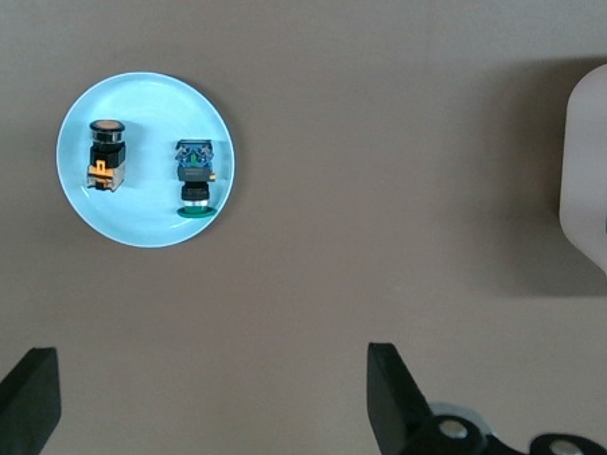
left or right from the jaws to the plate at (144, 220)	Left.
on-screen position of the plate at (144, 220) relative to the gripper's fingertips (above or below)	Above.
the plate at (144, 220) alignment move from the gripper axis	Left by 10 cm, then down by 4 cm.
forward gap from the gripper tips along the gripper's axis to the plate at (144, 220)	40 cm.
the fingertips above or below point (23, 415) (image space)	Above.
